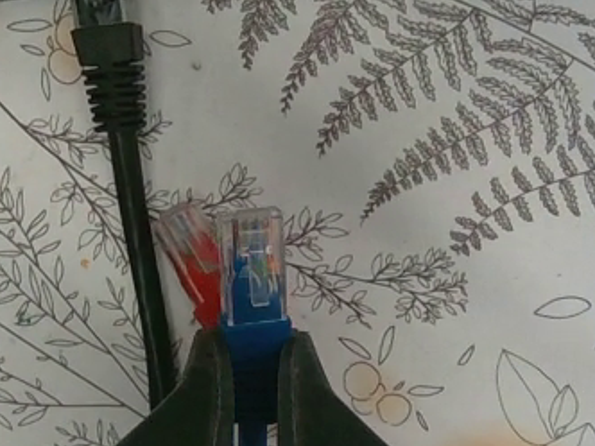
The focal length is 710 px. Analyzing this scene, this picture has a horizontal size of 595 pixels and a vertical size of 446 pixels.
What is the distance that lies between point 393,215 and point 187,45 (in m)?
0.061

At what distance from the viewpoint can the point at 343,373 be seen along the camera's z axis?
0.555ft

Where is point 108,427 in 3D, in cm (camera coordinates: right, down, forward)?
(-4.8, 5.2, 17.4)

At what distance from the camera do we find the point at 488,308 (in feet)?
0.543

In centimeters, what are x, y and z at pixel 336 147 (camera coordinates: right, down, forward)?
(0.9, -1.7, 16.3)

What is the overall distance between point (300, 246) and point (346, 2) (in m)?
0.056

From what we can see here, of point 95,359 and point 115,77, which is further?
point 95,359

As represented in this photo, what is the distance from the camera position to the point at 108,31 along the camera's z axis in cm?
14.6

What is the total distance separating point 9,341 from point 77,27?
80mm

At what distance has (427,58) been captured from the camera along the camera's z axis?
0.522ft

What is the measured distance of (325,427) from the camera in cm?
9.2

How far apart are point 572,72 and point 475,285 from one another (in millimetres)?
52

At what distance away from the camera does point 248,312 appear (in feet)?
0.434

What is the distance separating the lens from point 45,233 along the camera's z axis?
16.8 cm

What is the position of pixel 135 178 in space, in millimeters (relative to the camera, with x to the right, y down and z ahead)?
(-36, -10, 157)

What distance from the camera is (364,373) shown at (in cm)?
16.9

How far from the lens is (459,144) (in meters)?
0.161
